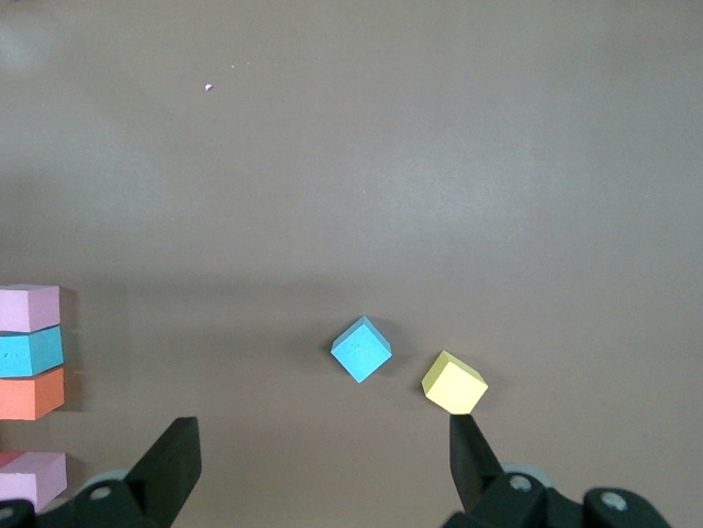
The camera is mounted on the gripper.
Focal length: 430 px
Work out how far the surface at 192,69 is from the camera's viewpoint.
Answer:
0.613 m
Work out how far the surface at 98,310 is from the camera's viewpoint.
Answer:
0.651 m
Work out how far the surface at 645,268 is from the camera's viewpoint.
Answer:
0.607 m
Work out how far the surface at 634,95 is from the camera's viewpoint.
Answer:
0.588 m
Work out how far the surface at 223,158 is from the camera's viewpoint.
Answer:
0.622 m
Work out how far the surface at 433,200 is from the camera's viewpoint.
Answer:
0.613 m
How far does the surface at 163,340 lie from the point of view of this shot?
Answer:
0.649 m
